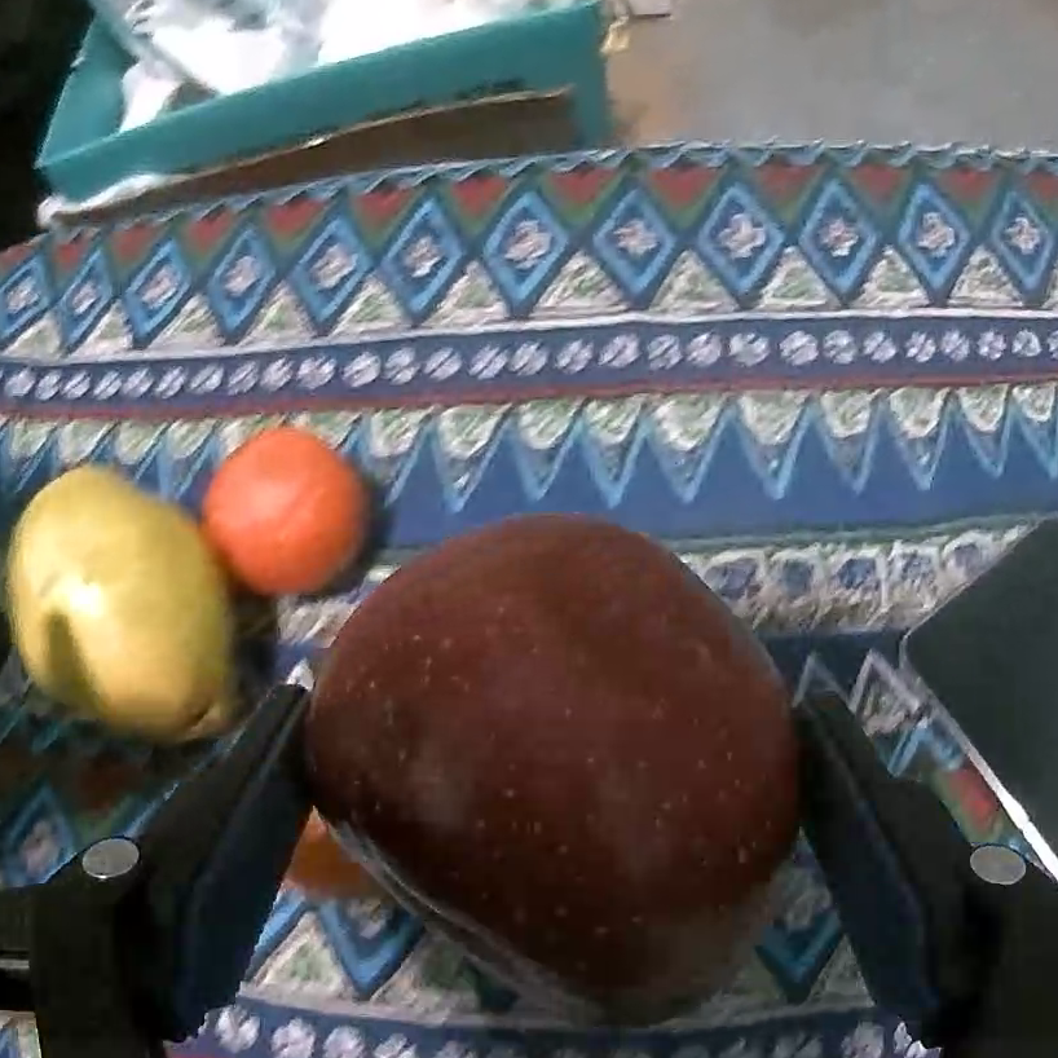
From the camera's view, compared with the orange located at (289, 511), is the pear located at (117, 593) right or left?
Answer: left
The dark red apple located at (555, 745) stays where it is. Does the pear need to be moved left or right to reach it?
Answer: right
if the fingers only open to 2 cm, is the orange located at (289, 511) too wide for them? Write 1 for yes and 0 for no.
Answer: 1
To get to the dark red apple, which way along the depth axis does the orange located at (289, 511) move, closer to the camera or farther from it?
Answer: closer
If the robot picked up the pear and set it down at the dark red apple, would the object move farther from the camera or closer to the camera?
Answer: closer
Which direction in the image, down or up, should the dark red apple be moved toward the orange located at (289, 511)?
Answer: up
